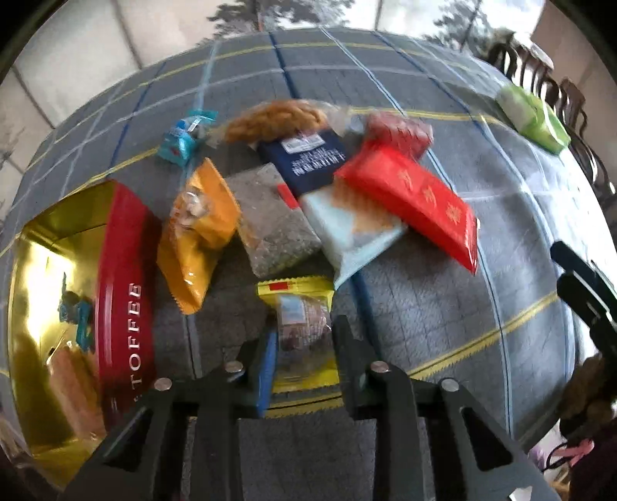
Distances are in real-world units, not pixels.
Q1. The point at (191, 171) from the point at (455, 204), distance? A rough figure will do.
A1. 201 mm.

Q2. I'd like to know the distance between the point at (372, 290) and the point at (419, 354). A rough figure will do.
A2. 50 mm.

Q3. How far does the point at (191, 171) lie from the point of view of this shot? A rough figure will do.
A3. 165 mm.

